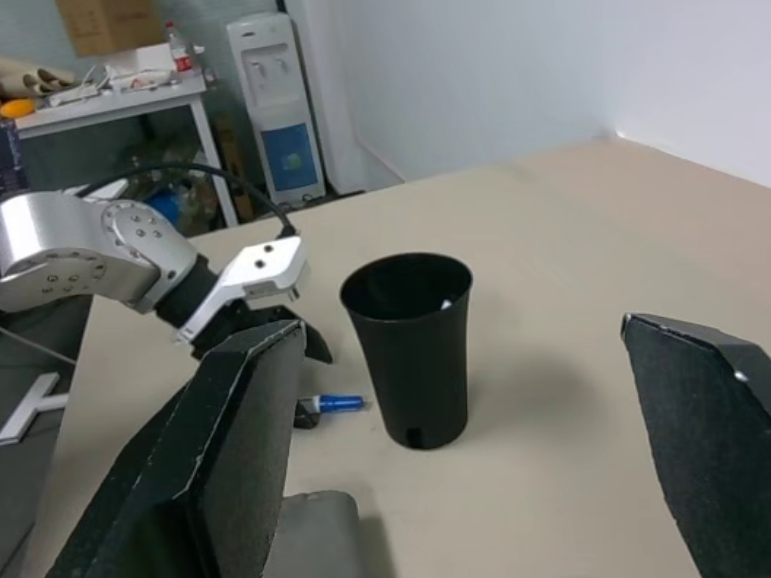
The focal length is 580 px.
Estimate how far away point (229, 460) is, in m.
0.067
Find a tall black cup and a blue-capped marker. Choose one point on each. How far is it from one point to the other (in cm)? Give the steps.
Tall black cup: pixel (406, 301), depth: about 38.0 cm
Blue-capped marker: pixel (321, 403), depth: about 41.3 cm
Offset across the image: about 9.6 cm
Depth offset = 41.3 - 38.0 = 3.3 cm
Total distance = sqrt(offset across the image^2 + depth offset^2) = sqrt(9.6^2 + 3.3^2) = 10.2 cm
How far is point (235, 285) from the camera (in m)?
0.381
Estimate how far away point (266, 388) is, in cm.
8.2
